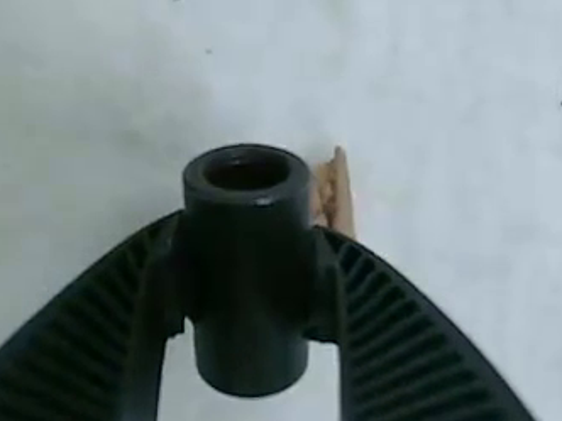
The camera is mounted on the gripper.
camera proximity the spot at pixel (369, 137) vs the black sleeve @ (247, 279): the black sleeve @ (247, 279)
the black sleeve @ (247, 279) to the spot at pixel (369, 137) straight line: 4.1 centimeters
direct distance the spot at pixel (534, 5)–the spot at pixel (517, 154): 2.8 centimeters
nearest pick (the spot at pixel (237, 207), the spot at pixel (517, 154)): the spot at pixel (237, 207)
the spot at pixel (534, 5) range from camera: 13.8 centimeters
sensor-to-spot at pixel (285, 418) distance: 15.1 centimeters
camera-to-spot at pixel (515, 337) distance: 15.0 centimeters
